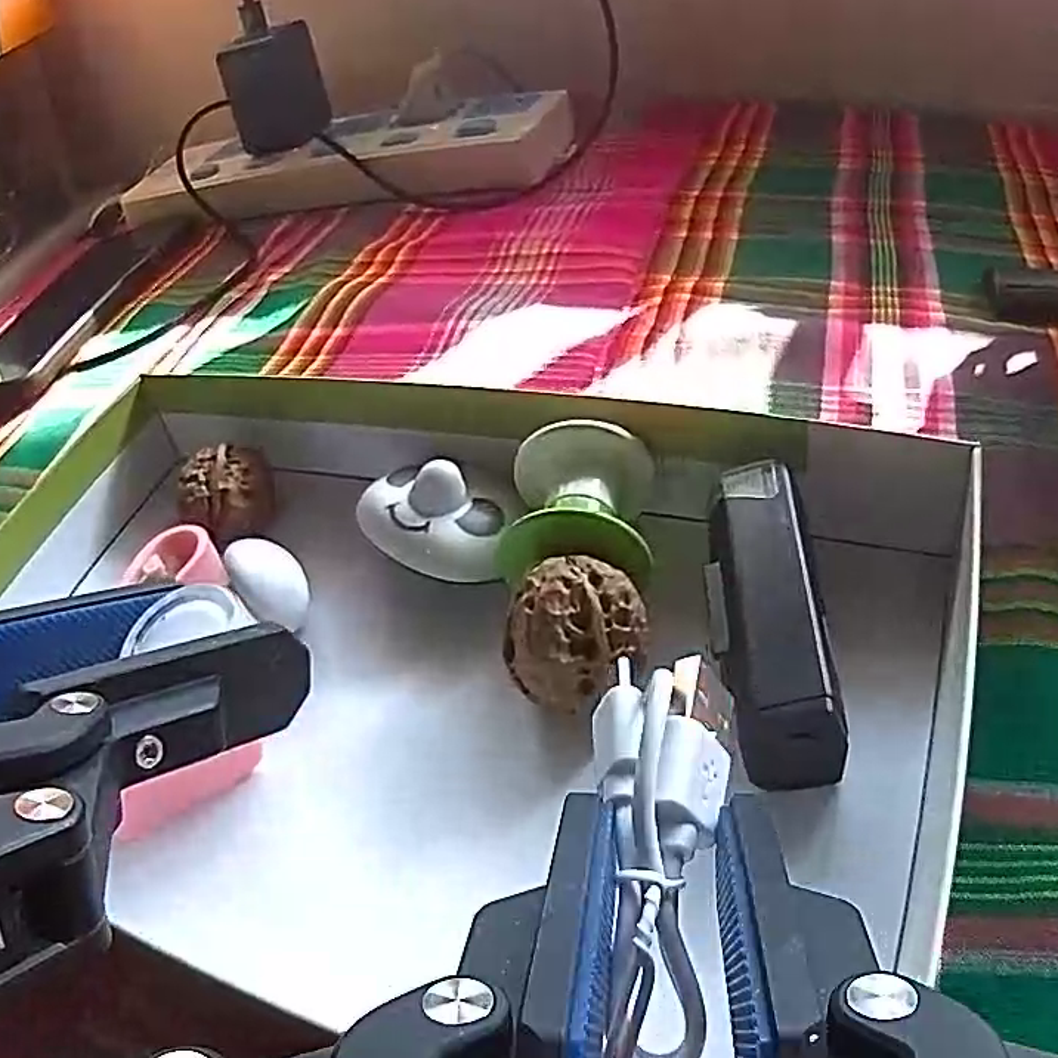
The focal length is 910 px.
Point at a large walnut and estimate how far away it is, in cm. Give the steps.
Location: (574, 621)
Opposite edges: (512, 675), (627, 578)
Size in pixels = √((627 - 512)² + (675 - 578)²) = 150 px
Physical size ≈ 3.0 cm
Distance = focal length · physical size / size in pixels = 910 · 3.0 / 150 = 18.2 cm
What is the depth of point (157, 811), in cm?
17.7
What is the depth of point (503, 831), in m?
0.174
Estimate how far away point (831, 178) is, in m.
0.368
